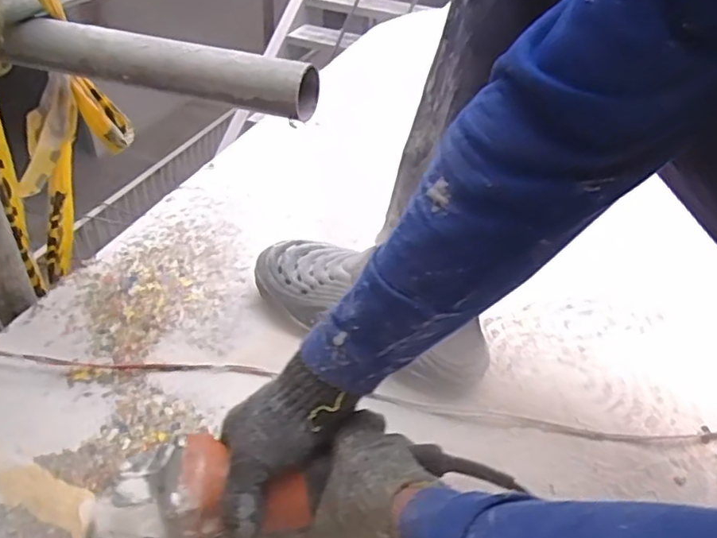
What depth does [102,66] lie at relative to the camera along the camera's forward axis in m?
0.481

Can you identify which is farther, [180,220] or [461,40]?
[180,220]

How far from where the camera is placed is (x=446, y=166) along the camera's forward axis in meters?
0.347

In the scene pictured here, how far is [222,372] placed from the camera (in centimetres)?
61.9

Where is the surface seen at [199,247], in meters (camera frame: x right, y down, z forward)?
(-0.223, -0.031, 0.781)

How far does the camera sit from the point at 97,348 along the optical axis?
630 millimetres

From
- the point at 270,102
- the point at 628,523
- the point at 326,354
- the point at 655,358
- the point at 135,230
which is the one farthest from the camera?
the point at 135,230

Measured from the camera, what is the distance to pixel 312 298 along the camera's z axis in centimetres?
64.3

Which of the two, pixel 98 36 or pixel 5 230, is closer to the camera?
pixel 98 36

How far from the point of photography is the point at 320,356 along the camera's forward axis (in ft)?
1.327

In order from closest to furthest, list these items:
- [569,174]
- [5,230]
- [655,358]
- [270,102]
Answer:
1. [569,174]
2. [270,102]
3. [5,230]
4. [655,358]

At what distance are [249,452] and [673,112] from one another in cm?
33.8

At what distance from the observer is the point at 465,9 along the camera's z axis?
45.4 centimetres

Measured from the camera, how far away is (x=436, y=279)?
0.362m

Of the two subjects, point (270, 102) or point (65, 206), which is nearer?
point (270, 102)

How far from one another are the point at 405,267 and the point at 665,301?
55.2cm

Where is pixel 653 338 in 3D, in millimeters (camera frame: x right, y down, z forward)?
(377, 87, 730)

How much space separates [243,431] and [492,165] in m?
0.259

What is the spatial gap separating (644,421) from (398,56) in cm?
129.9

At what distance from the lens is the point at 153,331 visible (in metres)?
0.657

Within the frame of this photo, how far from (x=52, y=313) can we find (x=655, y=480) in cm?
68.2

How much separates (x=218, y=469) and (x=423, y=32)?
154.0 cm

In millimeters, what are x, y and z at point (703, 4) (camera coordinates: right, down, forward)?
(149, -115, 238)
